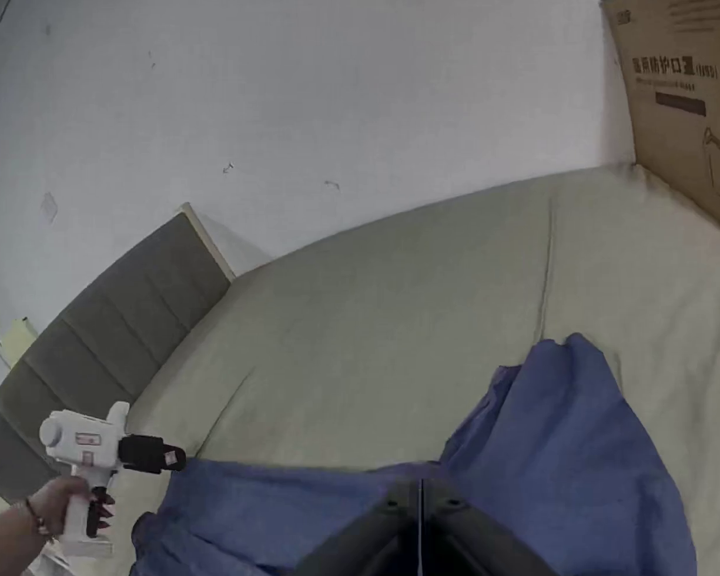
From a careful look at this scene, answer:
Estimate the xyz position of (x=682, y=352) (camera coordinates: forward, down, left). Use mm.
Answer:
(232, 52, -335)

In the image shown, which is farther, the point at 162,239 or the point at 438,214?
the point at 162,239

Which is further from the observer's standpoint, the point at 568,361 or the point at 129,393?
the point at 129,393

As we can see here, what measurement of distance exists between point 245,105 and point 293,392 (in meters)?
0.95

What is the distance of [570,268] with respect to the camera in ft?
1.43

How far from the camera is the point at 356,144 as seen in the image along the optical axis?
3.196 feet

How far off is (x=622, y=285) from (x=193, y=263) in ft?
4.26

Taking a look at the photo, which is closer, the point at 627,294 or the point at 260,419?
the point at 627,294

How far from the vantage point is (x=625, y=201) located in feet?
1.76

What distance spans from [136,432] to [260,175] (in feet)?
2.87

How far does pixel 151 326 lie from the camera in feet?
3.19

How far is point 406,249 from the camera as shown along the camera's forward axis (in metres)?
0.75

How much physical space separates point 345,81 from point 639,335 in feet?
3.12

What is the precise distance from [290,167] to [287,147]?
6.7 cm

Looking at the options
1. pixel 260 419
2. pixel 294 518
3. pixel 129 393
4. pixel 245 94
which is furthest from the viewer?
pixel 245 94

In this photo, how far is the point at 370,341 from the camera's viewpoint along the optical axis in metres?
0.51

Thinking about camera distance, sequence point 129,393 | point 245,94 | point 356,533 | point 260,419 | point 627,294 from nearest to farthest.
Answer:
point 356,533, point 627,294, point 260,419, point 129,393, point 245,94

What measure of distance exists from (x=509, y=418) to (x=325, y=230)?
3.224ft

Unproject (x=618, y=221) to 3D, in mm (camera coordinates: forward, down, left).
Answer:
(484, -144, -462)

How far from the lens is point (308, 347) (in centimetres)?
57.9

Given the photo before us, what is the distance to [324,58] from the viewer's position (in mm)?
847

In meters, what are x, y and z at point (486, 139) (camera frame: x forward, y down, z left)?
(0.852, -0.435, -0.336)

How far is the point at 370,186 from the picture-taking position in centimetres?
103.2
